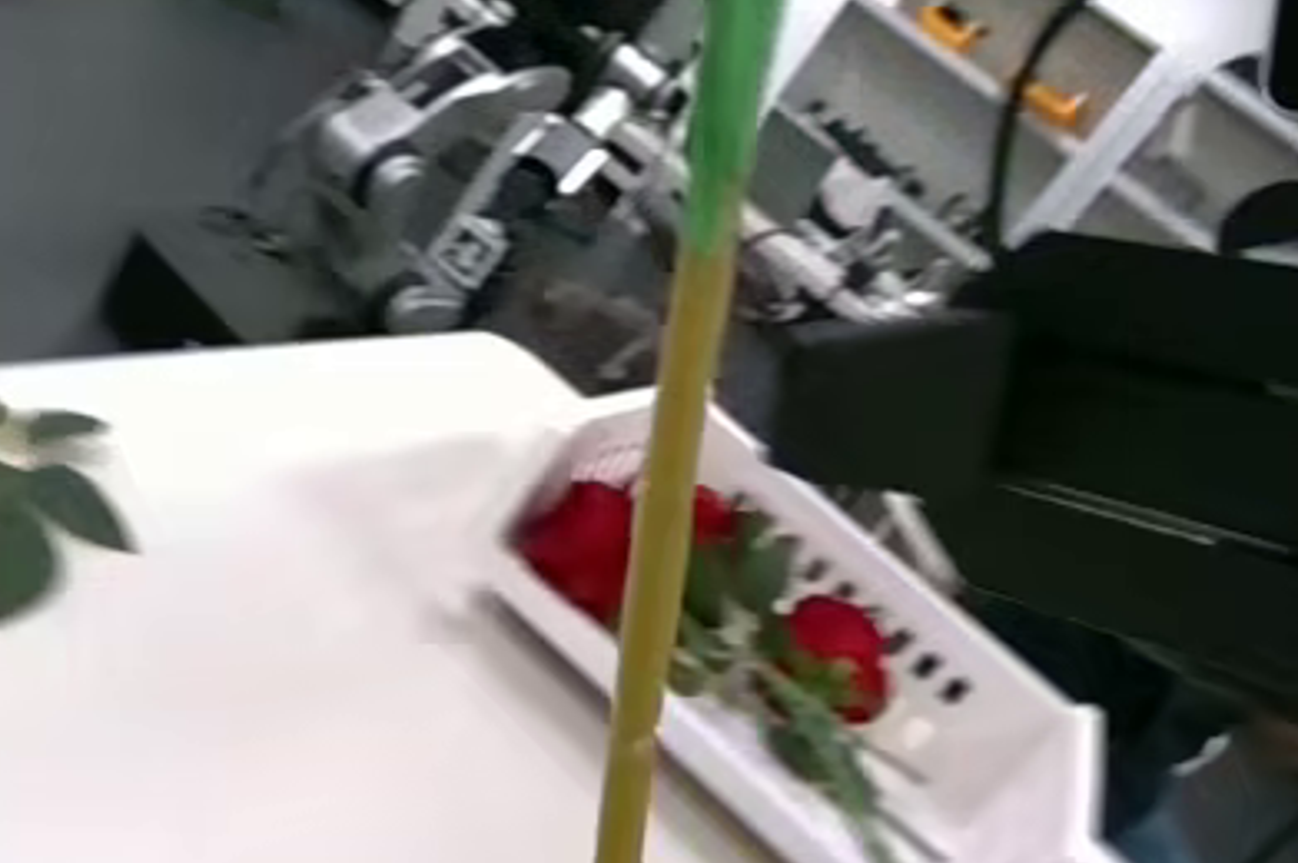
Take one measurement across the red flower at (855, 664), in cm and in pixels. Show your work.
True size ≈ 8.5 cm
Opposite edges: (808, 599), (884, 704)
Apparent size = sqrt((884 - 808)^2 + (704 - 599)^2) = 130 px
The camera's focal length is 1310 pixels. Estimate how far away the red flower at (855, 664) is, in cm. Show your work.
Depth = focal length * true size / apparent size = 1310 * 8.5 / 130 = 85.7 cm
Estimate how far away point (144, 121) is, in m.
3.45
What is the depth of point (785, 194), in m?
3.18
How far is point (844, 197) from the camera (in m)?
3.69
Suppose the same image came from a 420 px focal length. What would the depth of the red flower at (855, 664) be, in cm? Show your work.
Depth = focal length * true size / apparent size = 420 * 8.5 / 130 = 27.5 cm
